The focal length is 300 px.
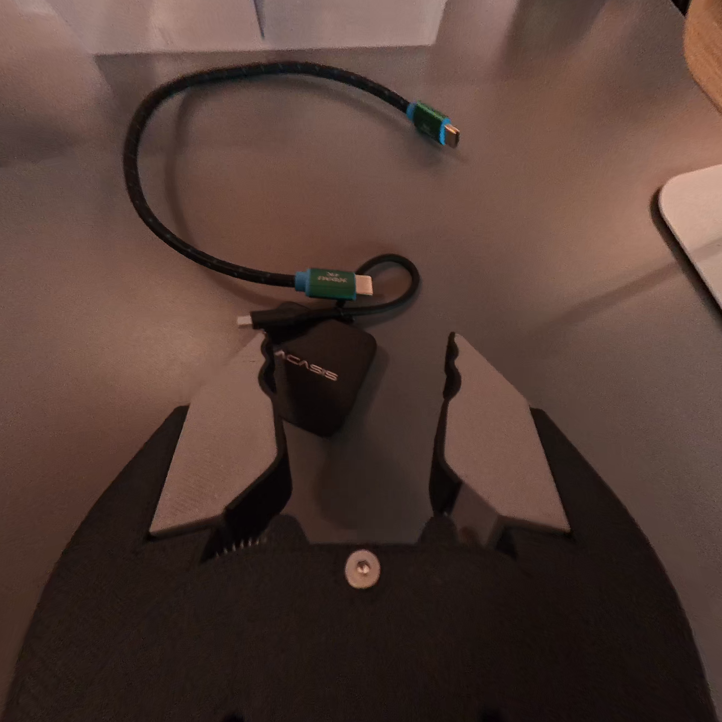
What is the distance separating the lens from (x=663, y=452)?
0.166 meters

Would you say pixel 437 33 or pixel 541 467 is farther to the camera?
pixel 437 33

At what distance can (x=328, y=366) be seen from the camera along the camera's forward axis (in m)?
0.162

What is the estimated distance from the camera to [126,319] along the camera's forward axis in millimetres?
178

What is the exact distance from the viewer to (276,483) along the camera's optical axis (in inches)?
2.76

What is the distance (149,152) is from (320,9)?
0.518 feet

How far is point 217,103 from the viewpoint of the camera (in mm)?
222

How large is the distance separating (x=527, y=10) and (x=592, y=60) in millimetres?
72

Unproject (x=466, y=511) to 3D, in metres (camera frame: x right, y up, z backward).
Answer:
(0.023, -0.033, -0.067)

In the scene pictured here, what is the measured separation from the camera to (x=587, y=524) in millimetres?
60

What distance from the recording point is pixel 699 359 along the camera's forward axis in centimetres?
18.0

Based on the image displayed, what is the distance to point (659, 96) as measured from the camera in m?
0.233

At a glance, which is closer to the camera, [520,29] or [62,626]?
[62,626]

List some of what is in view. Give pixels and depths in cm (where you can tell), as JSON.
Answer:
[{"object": "HDMI cable", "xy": [141, 115]}, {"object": "switch", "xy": [328, 387], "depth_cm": 16.0}]

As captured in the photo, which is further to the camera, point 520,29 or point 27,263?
point 520,29

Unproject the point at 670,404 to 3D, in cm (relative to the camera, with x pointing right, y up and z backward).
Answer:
(17.7, -2.5, -17.3)

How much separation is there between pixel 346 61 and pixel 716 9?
0.694 feet

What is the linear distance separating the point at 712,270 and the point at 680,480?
135mm
